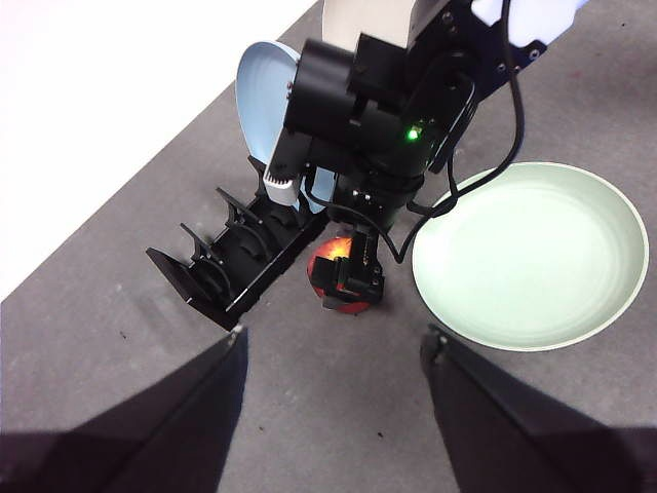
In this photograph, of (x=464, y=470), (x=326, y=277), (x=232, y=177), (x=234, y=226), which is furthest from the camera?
(x=232, y=177)

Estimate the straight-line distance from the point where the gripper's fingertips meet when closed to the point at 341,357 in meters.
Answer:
0.352

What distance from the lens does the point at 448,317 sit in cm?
43.4

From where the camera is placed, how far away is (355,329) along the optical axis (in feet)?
1.591

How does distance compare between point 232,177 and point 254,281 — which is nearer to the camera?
point 254,281

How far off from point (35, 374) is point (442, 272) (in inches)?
22.41

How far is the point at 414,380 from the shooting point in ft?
1.418

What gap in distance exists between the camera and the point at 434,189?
1.772ft

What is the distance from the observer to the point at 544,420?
8.1cm

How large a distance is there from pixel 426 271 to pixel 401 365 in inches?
3.74

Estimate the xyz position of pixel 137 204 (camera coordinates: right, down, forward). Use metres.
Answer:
(-0.325, -0.070, 0.764)

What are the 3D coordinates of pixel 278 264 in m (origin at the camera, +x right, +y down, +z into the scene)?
(-0.068, 0.020, 0.556)

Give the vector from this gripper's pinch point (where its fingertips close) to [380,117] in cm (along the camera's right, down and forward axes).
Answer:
(2.8, -10.8, 15.8)

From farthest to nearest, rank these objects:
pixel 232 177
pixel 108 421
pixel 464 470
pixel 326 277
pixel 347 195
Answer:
pixel 232 177
pixel 326 277
pixel 347 195
pixel 464 470
pixel 108 421

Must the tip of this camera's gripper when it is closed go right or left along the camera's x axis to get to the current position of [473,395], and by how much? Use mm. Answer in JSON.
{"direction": "right", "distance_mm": 28}

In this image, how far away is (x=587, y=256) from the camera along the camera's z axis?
42.3cm

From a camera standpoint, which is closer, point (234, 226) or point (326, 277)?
point (326, 277)

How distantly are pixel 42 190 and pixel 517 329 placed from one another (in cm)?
72.1

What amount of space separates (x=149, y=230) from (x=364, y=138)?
1.688 feet

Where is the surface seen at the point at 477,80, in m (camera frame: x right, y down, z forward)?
(0.079, -0.093, 0.260)

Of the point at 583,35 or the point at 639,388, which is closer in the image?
the point at 639,388

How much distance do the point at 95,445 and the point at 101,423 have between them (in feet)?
0.068

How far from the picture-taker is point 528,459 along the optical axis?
0.252ft

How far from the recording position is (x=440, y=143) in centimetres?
29.8

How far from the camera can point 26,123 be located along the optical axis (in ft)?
2.235

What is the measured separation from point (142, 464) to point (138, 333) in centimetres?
58.4

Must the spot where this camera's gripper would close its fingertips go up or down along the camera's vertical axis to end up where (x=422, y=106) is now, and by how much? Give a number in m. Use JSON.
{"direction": "up", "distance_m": 0.110}
